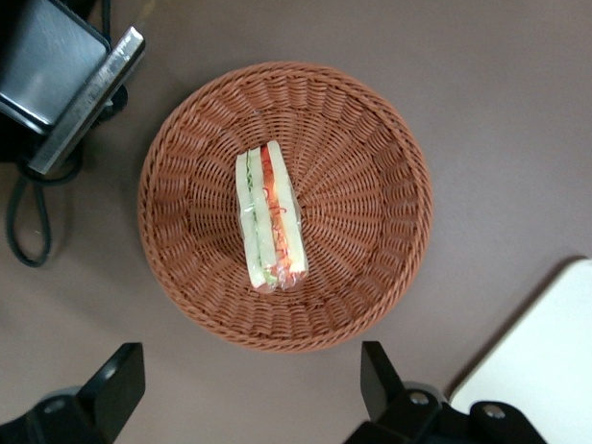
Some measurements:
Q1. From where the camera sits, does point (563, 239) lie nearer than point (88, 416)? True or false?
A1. False

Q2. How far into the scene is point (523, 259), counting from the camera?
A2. Around 0.44 m

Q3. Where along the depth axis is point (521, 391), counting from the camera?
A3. Around 0.47 m

